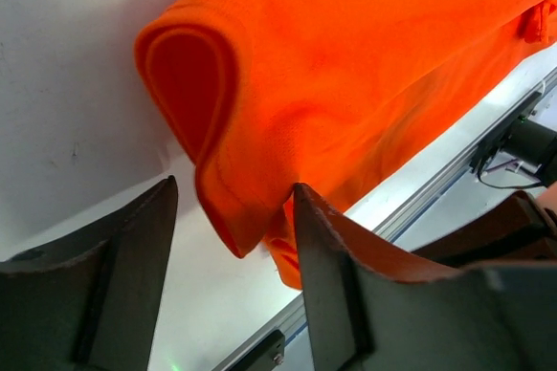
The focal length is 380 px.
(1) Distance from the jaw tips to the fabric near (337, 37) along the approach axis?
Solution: Roughly 69 millimetres.
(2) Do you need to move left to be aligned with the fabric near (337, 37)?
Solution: no
